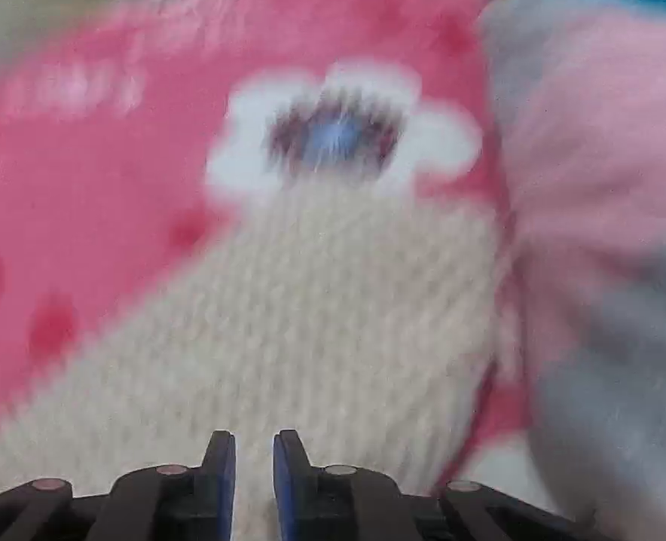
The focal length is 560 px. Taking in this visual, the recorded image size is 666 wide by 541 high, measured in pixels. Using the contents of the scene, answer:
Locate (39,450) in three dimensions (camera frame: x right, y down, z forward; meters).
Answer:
(-0.165, 0.100, 0.276)

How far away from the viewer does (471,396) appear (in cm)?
28.6

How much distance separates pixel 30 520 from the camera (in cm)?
6.8

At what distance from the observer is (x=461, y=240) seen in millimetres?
352

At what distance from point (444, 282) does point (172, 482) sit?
0.262m

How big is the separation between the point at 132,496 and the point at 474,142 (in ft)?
1.433

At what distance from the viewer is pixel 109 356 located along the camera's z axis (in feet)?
1.047

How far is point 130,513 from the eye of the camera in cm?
7.5

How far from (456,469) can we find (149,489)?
0.221 meters

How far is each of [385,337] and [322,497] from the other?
0.221 metres

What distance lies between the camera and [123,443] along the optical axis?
0.280m

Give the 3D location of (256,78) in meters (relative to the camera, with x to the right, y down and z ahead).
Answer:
(-0.073, -0.199, 0.554)

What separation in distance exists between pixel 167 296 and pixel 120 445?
10.4 cm

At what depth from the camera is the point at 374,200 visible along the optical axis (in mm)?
385

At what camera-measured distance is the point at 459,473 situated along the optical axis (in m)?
0.273

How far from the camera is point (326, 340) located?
317mm

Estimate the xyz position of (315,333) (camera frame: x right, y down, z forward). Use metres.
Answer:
(-0.010, 0.036, 0.321)
